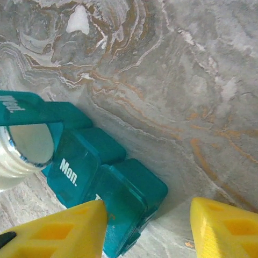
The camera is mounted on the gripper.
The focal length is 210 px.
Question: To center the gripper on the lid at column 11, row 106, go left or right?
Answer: left

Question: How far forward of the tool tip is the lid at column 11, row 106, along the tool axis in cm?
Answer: 2.2

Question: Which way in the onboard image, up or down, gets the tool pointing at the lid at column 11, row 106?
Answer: up

